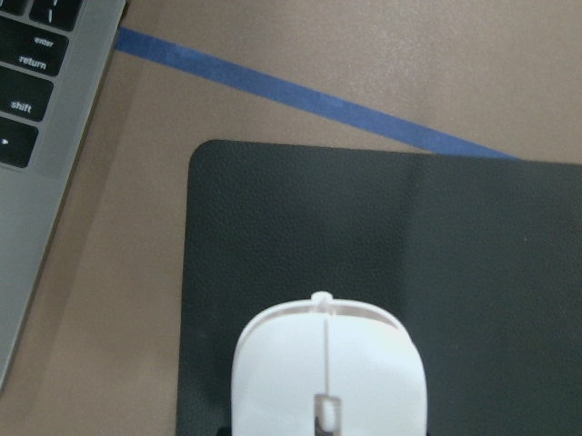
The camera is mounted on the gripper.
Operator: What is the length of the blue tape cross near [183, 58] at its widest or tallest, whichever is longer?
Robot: 164 millimeters
